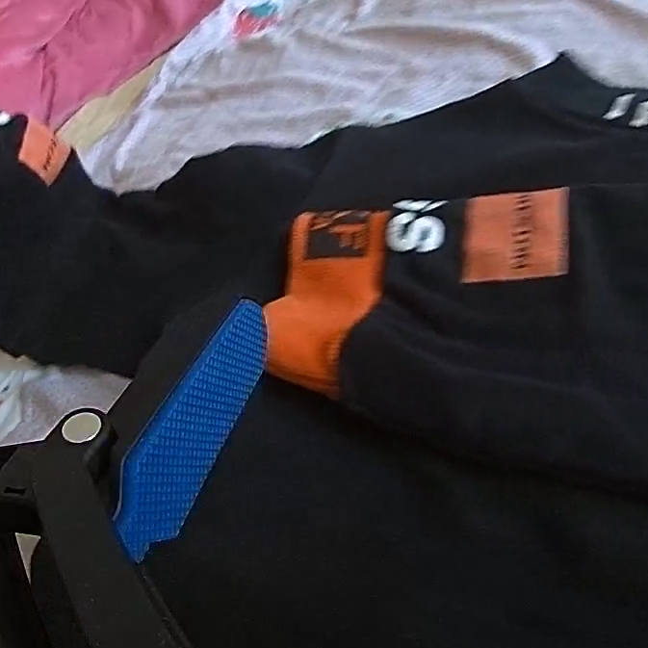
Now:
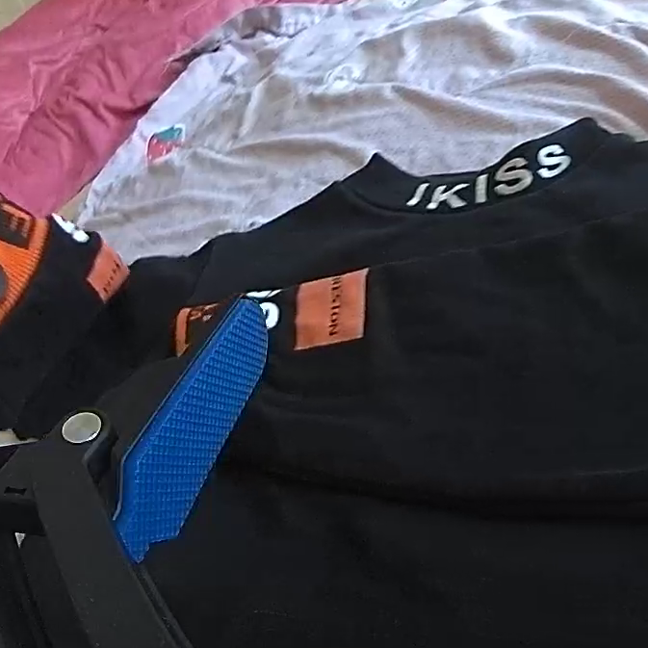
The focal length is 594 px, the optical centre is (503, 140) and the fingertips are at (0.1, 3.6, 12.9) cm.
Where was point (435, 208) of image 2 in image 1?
[642, 126]
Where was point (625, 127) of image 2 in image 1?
out of view
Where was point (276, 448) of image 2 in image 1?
[449, 416]
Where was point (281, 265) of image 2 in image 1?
[436, 172]
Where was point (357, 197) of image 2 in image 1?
[540, 101]
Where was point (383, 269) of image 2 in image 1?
[587, 190]
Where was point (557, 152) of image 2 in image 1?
out of view
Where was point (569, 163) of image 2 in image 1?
out of view
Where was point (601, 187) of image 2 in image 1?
out of view
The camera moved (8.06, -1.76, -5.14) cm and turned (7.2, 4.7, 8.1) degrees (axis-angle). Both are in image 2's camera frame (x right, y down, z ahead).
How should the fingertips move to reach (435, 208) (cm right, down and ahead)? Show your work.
Same point in image 1: (642, 126)
Lens distortion: small
Without the rotation = (642, 126) rotated by (-7.2, -4.7, -8.1) degrees = (594, 184)
Parallax in x = 594 - 435 = 159 px
Pixels from centre = 594 - 503 = 91 px
Depth = (focal length * move right - pixels from centre * move ahead) / parallax = (594 * 8.06 - 91 * (-5.14)) / 159 = (4787.64 - (-467.74)) / 159 = 5255.38 / 159 = 33.1 cm
Right of the camera = (x - centre x) * depth / focal length = (435 - 503) * 33.1 / 594 = -3.8 cm
Down from the camera = (y - centre y) * depth / focal length = (208 - 140) * 33.1 / 594 = 3.8 cm
From the fingertips = (right, down, depth) - fingertips = (-3.8, 3.8, 33.1) - (0.1, 3.6, 12.9) = (-3.9, 0.2, 20.2) cm
Would the fingertips close on that exact spot? no
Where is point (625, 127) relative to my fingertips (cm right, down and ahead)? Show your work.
Same point in image 1: out of view, so can't triangulate
Depth by eye ~ 35.0 cm
Right of the camera = (x - centre x) * depth / focal length = (625 - 503) * 35.0 / 594 = 7.2 cm
Down from the camera = (y - centre y) * depth / focal length = (127 - 140) * 35.0 / 594 = -0.8 cm
From the fingertips = (right, down, depth) - fingertips = (7.2, -0.8, 35.0) - (0.1, 3.6, 12.9) = (7.1, -4.4, 22.1) cm
Would the fingertips close on that exact spot? no
